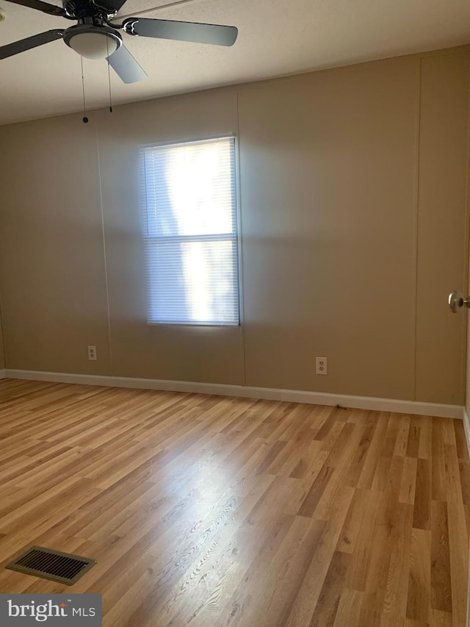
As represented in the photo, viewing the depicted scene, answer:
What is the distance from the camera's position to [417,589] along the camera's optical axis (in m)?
1.63

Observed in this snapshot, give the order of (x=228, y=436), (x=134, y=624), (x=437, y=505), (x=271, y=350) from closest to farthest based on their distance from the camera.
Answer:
(x=134, y=624) → (x=437, y=505) → (x=228, y=436) → (x=271, y=350)

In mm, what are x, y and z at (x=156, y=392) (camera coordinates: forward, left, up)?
(4270, 722, -718)

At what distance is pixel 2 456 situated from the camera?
2.89m

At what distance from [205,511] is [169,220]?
2.60 metres

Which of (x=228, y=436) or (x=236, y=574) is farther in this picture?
(x=228, y=436)

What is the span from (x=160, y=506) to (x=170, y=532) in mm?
234

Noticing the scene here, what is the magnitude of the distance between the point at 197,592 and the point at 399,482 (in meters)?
1.25

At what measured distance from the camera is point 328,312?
3668 millimetres

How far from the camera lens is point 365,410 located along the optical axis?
11.7 feet

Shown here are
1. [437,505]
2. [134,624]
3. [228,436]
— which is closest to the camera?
[134,624]

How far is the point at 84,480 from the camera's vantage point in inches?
99.8

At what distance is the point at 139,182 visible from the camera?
13.7 feet

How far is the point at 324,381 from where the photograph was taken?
3.74m

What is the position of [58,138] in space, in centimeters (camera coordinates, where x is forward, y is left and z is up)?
(449, 170, 168)

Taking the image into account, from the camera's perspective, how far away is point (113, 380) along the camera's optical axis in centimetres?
454

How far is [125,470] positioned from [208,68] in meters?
2.81

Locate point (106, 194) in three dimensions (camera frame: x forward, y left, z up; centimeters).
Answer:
(435, 119, 111)

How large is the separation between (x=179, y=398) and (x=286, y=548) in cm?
226

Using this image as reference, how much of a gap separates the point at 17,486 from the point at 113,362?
209 cm

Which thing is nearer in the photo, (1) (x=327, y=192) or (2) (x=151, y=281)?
(1) (x=327, y=192)

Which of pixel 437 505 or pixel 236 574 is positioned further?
pixel 437 505

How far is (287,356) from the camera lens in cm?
384
